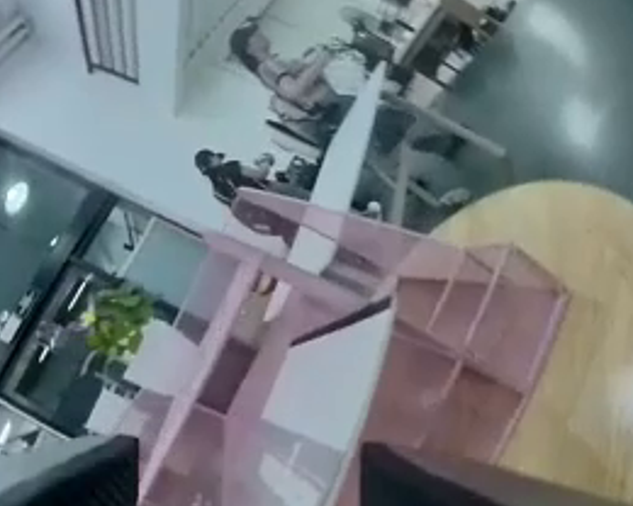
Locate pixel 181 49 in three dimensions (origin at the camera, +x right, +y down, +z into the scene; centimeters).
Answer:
(-132.1, -212.4, 333.0)

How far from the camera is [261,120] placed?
4422 mm

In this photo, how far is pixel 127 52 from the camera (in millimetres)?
3438

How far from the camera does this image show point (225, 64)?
14.736ft

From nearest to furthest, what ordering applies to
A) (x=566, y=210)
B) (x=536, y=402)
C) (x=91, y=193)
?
1. (x=536, y=402)
2. (x=566, y=210)
3. (x=91, y=193)

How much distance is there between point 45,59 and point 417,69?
4.369 metres

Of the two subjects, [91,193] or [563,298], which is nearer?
[563,298]

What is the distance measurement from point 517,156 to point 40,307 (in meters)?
4.108

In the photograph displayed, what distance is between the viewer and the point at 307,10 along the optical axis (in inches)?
219.30

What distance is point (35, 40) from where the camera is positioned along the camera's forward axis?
354.5 centimetres

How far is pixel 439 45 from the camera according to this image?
270.1 centimetres

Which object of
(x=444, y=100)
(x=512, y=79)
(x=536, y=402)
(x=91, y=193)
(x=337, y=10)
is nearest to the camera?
(x=536, y=402)

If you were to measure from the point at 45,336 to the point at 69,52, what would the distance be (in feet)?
11.648

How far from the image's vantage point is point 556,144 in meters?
1.409

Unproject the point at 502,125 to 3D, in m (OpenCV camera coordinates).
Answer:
(1.010, -0.676, 1.874)

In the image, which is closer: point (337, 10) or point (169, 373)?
point (169, 373)

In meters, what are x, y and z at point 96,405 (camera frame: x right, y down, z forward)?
(-2.107, 1.509, 2.993)

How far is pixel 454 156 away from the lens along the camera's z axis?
2254mm

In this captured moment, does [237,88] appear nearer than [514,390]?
No

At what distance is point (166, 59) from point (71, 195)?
1.874 m

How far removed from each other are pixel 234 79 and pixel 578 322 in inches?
195.97

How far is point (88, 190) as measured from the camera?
3635 mm

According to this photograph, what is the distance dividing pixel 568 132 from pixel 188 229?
3.576 meters
